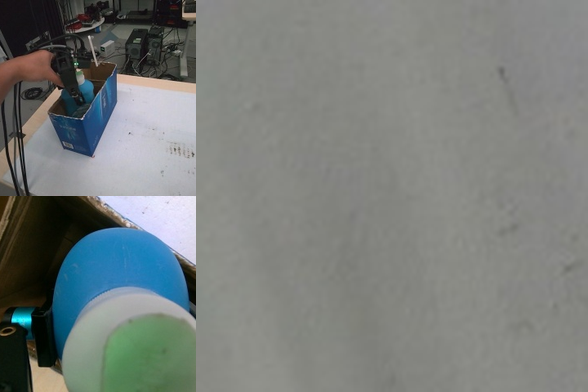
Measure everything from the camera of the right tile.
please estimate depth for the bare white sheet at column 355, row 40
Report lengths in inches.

The depth is 8.6 in.

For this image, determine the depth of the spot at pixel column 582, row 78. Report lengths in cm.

22.7 cm, roughly.

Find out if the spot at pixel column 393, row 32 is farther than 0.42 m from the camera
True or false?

False

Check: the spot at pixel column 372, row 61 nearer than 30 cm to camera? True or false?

True

